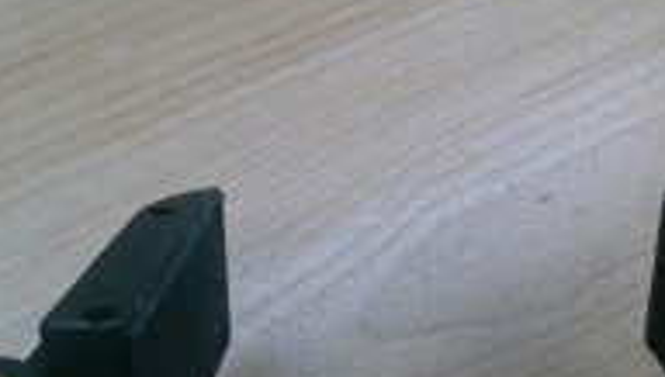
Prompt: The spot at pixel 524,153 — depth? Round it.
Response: 14 centimetres.

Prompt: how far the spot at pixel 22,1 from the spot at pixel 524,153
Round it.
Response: That's roughly 11 centimetres.

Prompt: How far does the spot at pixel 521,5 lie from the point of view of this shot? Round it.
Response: It's roughly 16 centimetres from the lens.

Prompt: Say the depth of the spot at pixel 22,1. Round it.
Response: Close to 16 centimetres.

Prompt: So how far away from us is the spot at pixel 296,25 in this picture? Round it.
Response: Roughly 15 centimetres.

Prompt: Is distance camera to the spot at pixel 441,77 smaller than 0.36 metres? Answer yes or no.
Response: yes

